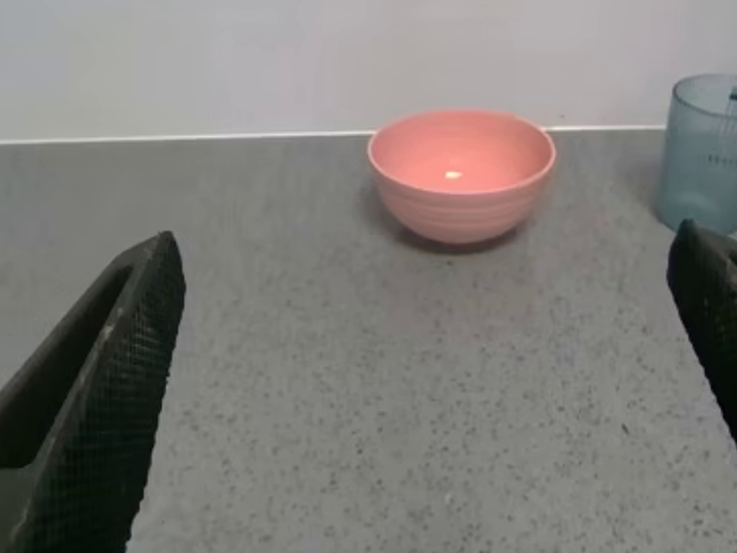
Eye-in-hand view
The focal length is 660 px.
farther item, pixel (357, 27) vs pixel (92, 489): pixel (357, 27)
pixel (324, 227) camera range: 0.57 m
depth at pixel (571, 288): 0.49 m
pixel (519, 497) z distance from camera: 0.35 m
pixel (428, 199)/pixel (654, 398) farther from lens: pixel (428, 199)
